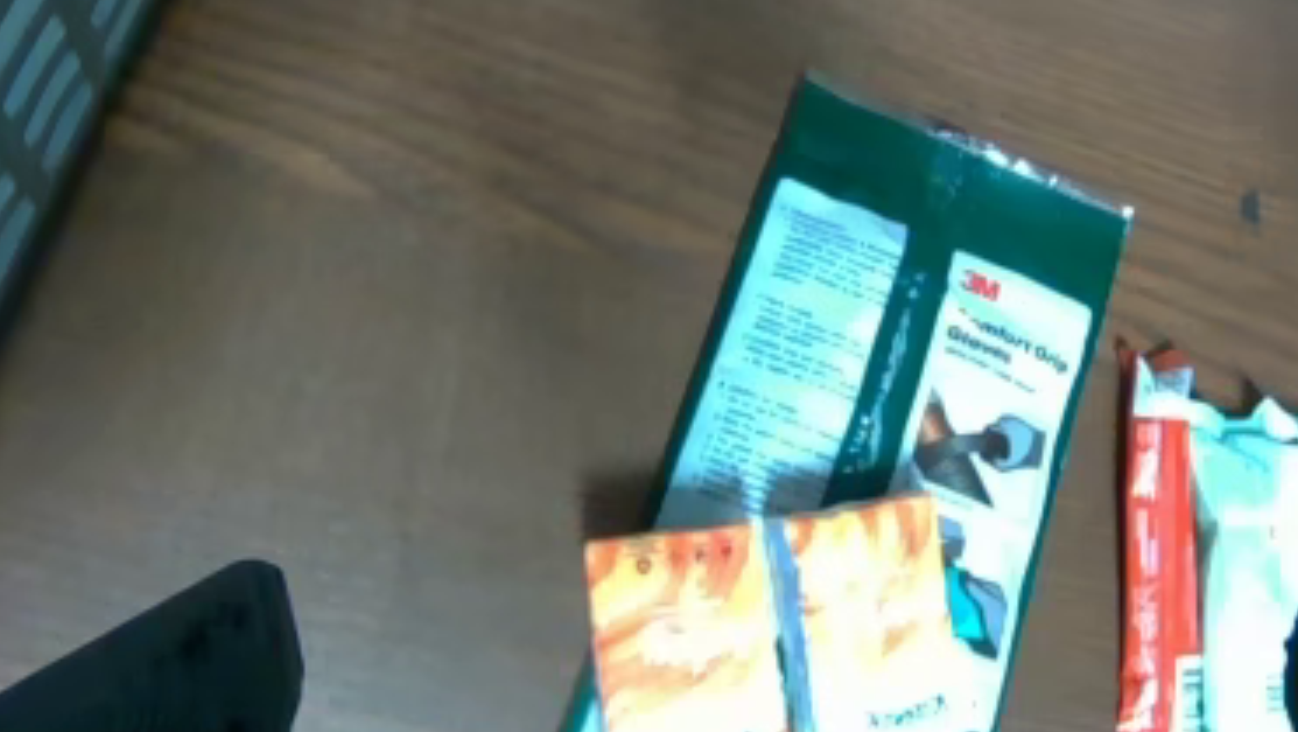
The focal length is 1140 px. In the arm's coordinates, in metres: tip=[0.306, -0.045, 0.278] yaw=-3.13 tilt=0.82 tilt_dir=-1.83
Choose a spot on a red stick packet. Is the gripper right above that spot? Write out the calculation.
Red stick packet: at (1163, 667)
Going straight down, the gripper lands at: (520, 610)
Offset right in the image ≈ 0.222 m
Offset up in the image ≈ -0.016 m
Image right, in the arm's axes = (cos(yaw), sin(yaw)) = (cos(-3.13), sin(-3.13)) = (-1.000, -0.012)
Image up, in the arm's axes = (-sin(yaw), cos(yaw)) = (0.012, -1.000)
Move = offset right * image right + offset up * image up = 0.222 * (-1.000, -0.012) + (-0.016) * (0.012, -1.000) = (-0.222, 0.013) m
Goal = tip + move = (0.306, -0.045) + (-0.222, 0.013) = (0.084, -0.032) m
Length of the move = sqrt((-0.222)^2 + 0.013^2) = 0.222 m
Lined up (within 0.02 m)? 0.222 >= 0.02, so no
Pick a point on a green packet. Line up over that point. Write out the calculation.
Green packet: at (890, 376)
Going straight down, the gripper lands at: (520, 610)
Offset right in the image ≈ 0.121 m
Offset up in the image ≈ 0.081 m
Image right, in the arm's axes = (cos(yaw), sin(yaw)) = (cos(-3.13), sin(-3.13)) = (-1.000, -0.012)
Image up, in the arm's axes = (-sin(yaw), cos(yaw)) = (0.012, -1.000)
Move = offset right * image right + offset up * image up = 0.121 * (-1.000, -0.012) + 0.081 * (0.012, -1.000) = (-0.120, -0.082) m
Goal = tip + move = (0.306, -0.045) + (-0.120, -0.082) = (0.186, -0.127) m
Length of the move = sqrt((-0.120)^2 + (-0.082)^2) = 0.145 m
Already lined up (within 0.02 m)? 0.145 >= 0.02, so no
